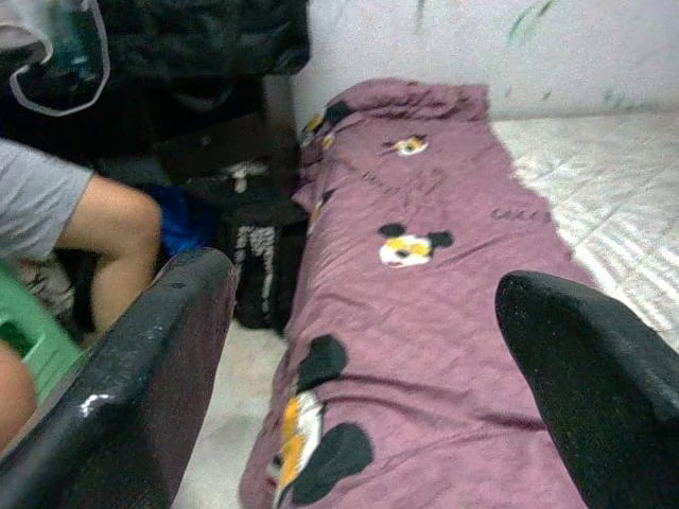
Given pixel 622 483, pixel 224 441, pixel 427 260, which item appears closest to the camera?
pixel 622 483

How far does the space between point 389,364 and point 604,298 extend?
0.468 metres

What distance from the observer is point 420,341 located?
560 millimetres

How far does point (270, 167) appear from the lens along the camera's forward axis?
1.130 metres

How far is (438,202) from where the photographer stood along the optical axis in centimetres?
87.9

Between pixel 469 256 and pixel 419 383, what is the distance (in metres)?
0.298

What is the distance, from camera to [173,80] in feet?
3.107

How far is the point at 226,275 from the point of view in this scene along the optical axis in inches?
3.92

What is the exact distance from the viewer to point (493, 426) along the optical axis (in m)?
0.438

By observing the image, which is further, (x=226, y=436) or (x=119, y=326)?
(x=226, y=436)

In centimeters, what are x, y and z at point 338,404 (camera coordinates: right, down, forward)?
(-0.3, 17.6, 49.6)

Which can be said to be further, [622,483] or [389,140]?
[389,140]

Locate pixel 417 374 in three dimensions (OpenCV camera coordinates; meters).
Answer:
(0.089, 0.145, 0.507)

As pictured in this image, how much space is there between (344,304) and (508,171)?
55.9 centimetres

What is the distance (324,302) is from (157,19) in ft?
2.289

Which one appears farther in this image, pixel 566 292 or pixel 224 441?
pixel 224 441

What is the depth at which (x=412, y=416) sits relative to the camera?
0.461 metres

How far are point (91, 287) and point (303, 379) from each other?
56.7cm

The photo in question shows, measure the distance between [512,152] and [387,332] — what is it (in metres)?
0.783

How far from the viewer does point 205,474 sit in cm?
87.0

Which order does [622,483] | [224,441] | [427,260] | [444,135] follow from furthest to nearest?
1. [444,135]
2. [224,441]
3. [427,260]
4. [622,483]

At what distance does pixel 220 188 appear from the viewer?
114.4cm

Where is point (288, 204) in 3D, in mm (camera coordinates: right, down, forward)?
(-143, -128, 1162)
